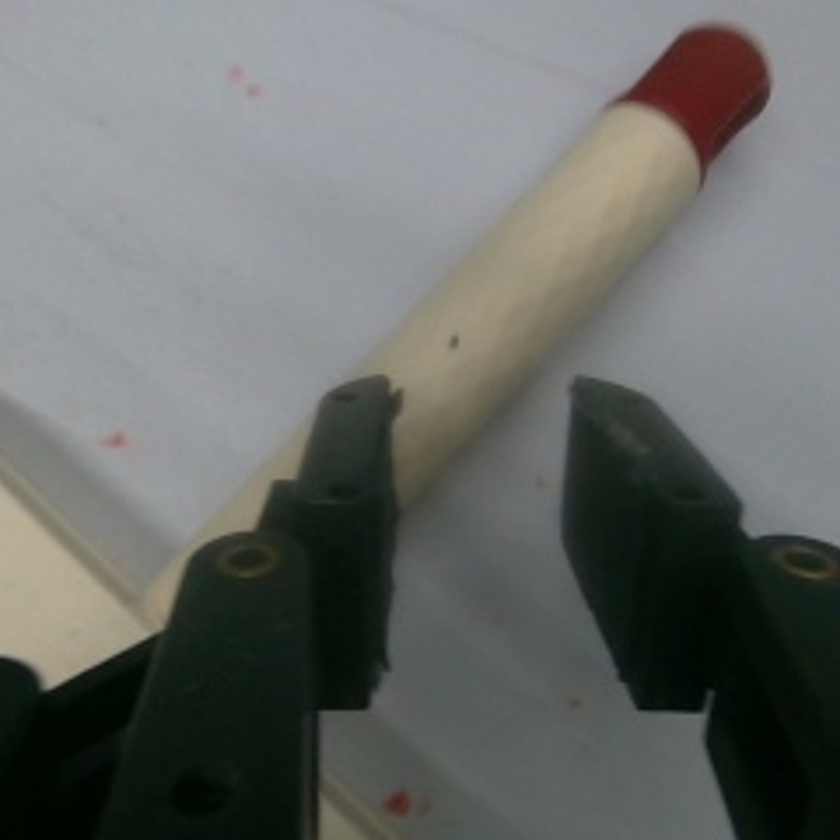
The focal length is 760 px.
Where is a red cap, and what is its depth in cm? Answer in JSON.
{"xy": [705, 82], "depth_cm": 13.9}
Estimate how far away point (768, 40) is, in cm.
17.1
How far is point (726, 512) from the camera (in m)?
0.07
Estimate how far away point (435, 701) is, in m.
0.12
